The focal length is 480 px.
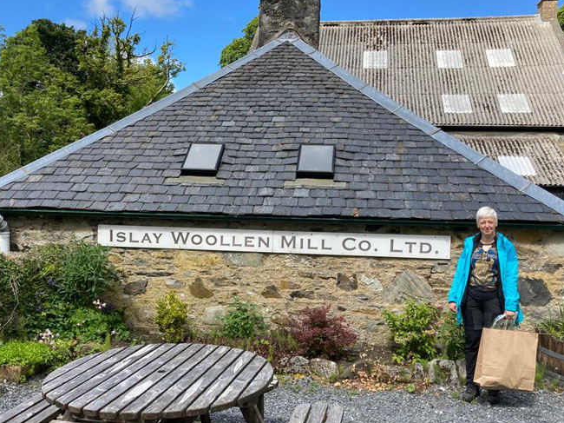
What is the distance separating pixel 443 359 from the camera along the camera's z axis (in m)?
5.72

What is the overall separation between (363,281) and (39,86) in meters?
26.9

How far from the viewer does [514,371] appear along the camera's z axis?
4.55 metres

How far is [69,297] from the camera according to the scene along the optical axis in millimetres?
6228

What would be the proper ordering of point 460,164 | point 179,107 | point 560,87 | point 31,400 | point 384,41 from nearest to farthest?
1. point 31,400
2. point 460,164
3. point 179,107
4. point 560,87
5. point 384,41

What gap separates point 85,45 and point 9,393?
23483 mm

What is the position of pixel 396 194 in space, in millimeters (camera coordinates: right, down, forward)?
(1537, -219, 6499)

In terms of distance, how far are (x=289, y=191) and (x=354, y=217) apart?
103 cm

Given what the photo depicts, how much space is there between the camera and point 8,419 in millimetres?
3237

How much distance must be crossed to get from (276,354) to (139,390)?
2.99m

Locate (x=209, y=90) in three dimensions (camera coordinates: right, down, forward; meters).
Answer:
(-1.31, -2.17, 8.68)

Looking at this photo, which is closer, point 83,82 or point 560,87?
point 560,87

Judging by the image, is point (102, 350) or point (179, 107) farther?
point (179, 107)

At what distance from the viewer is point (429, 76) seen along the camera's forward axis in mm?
21982

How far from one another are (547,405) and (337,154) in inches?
162

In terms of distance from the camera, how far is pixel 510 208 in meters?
6.19

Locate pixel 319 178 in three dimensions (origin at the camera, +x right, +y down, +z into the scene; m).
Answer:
(0.54, -0.47, 6.85)

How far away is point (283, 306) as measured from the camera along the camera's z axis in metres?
6.46

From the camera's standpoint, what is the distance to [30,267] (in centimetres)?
601

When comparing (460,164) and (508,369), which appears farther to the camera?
(460,164)

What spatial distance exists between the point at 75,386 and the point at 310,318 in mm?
3431

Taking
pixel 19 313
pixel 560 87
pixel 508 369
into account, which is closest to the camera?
pixel 508 369

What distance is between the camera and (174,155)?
291 inches
